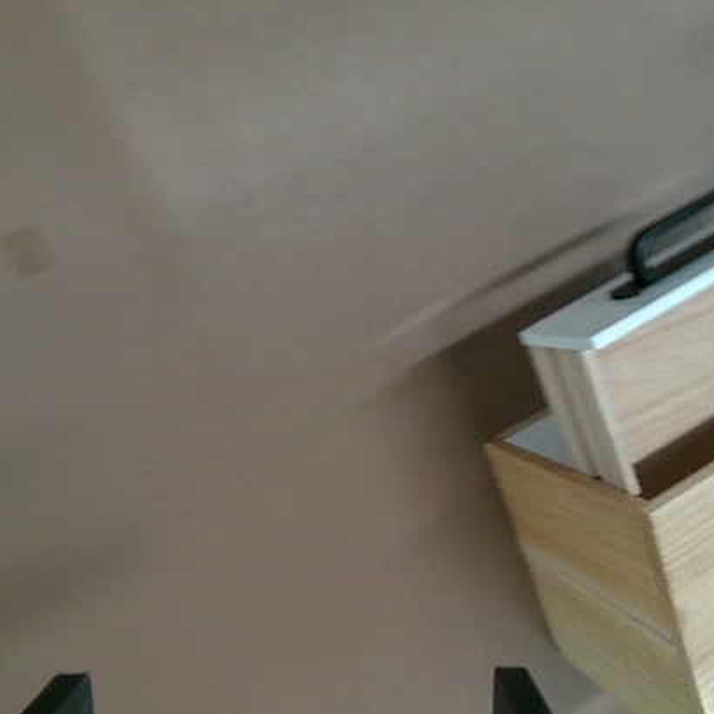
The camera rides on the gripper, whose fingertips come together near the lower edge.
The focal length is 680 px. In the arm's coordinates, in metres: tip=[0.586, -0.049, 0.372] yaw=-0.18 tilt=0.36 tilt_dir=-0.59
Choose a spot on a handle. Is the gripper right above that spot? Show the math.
Handle: pixel (658, 226)
Going straight down, the gripper lands at: (163, 401)
Gap right in the image: about 0.315 m
Gap up in the image: about 0.121 m
Image right, in the arm's axes = (cos(yaw), sin(yaw)) = (cos(-0.18), sin(-0.18)) = (0.984, -0.179)
Image up, in the arm's axes = (-sin(yaw), cos(yaw)) = (0.179, 0.984)
Move = gap right * image right + gap up * image up = 0.315 * (0.984, -0.179) + 0.121 * (0.179, 0.984) = (0.332, 0.063) m
Target = tip + move = (0.586, -0.049) + (0.332, 0.063) = (0.918, 0.014) m
Length of the move = sqrt(0.332^2 + 0.063^2) = 0.338 m
Lined up (within 0.02 m)? 0.338 >= 0.02, so no
